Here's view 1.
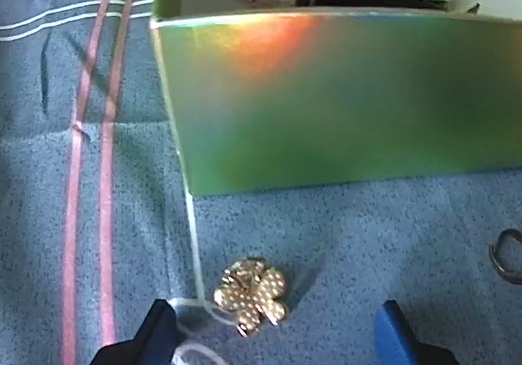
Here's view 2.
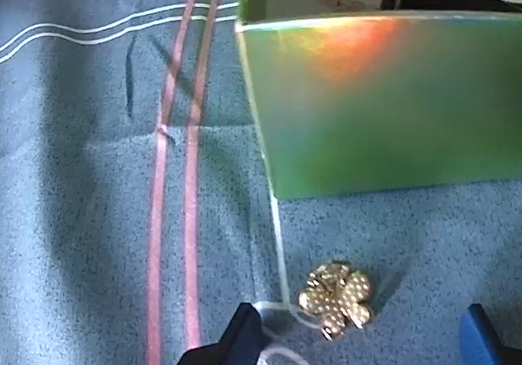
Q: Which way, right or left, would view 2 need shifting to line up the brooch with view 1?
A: left
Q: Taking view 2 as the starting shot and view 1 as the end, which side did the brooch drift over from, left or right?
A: right
